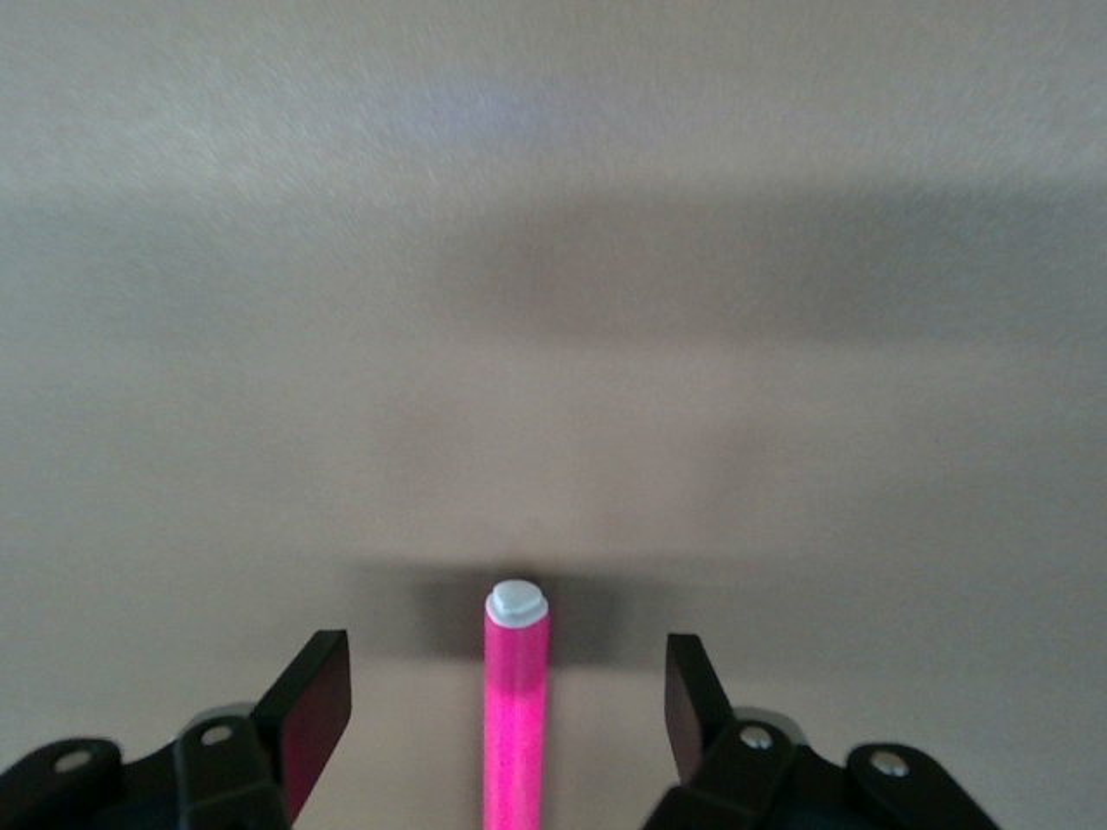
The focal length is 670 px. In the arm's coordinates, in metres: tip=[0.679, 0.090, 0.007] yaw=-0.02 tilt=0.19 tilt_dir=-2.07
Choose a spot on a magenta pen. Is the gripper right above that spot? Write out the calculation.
Magenta pen: at (516, 609)
Where the gripper would land: (513, 661)
Offset right in the image ≈ 0.001 m
Offset up in the image ≈ 0.015 m
Image right, in the arm's axes = (cos(yaw), sin(yaw)) = (cos(-0.02), sin(-0.02)) = (1.000, -0.020)
Image up, in the arm's axes = (-sin(yaw), cos(yaw)) = (0.020, 1.000)
Move = offset right × image right + offset up × image up = 0.001 × (1.000, -0.020) + 0.015 × (0.020, 1.000) = (0.001, 0.015) m
Target = tip + move = (0.679, 0.090) + (0.001, 0.015) = (0.680, 0.105) m
Length of the move = √(0.001² + 0.015²) = 0.015 m
Lined up (within 0.02 m)? 0.015 < 0.02, so yes
